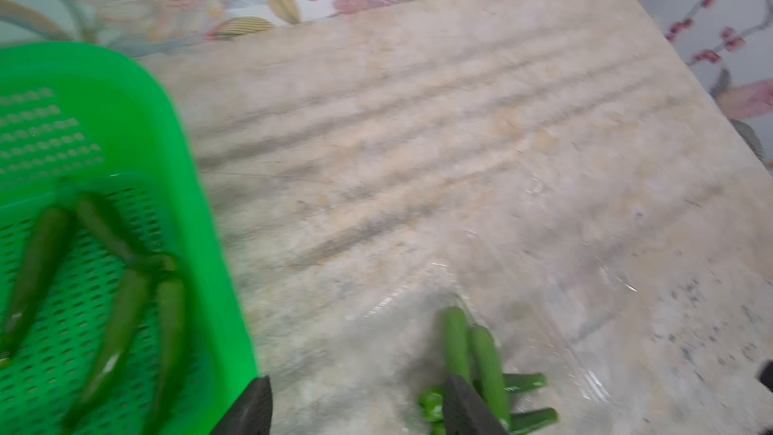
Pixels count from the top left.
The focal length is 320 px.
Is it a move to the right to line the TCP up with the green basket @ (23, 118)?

no

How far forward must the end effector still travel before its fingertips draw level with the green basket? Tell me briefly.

The green basket: 14.4 centimetres.

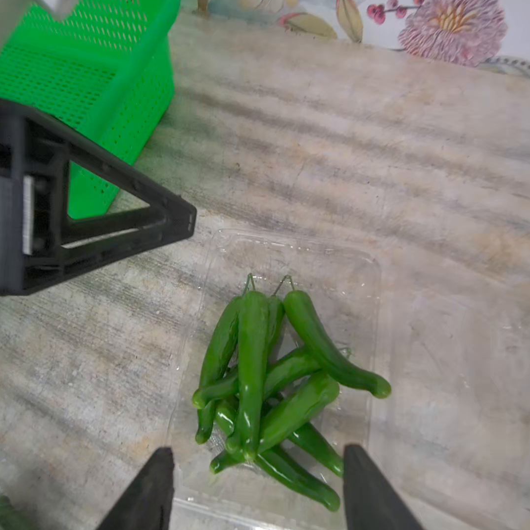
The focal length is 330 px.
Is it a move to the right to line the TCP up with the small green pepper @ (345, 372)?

yes

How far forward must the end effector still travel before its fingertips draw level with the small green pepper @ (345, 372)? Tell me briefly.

The small green pepper @ (345, 372): 10.1 centimetres.

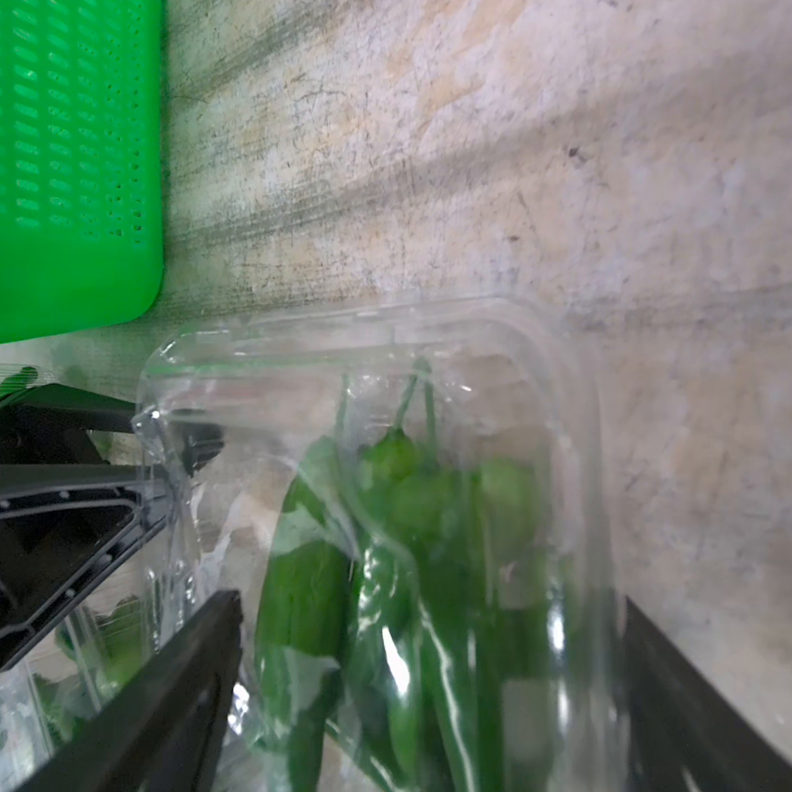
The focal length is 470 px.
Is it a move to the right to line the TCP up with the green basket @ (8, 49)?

no

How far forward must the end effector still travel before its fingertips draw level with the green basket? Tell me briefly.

The green basket: 16.1 centimetres.

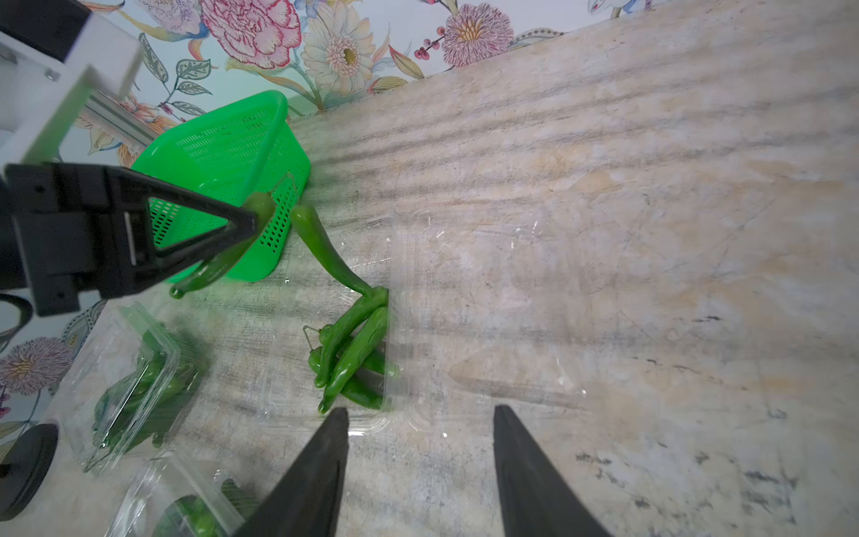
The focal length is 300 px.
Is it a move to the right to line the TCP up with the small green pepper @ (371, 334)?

no

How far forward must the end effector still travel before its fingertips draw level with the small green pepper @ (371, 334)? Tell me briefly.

The small green pepper @ (371, 334): 15.0 centimetres.

